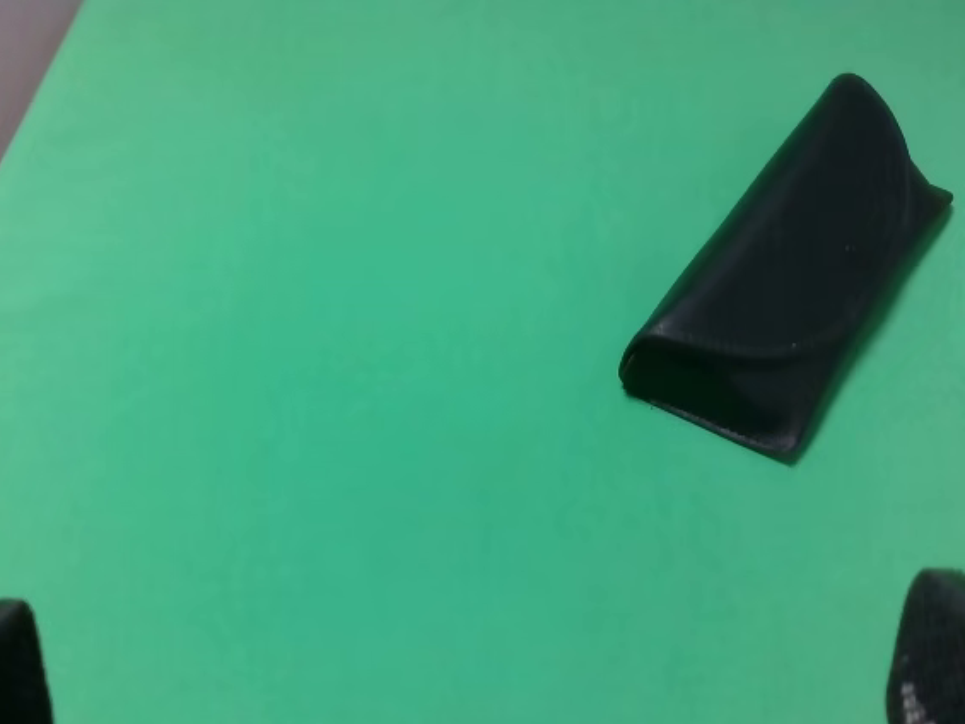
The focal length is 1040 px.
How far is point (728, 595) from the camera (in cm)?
37.6
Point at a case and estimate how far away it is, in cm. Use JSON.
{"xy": [788, 277], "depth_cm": 40.9}
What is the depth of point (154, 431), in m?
0.422
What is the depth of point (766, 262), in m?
0.410
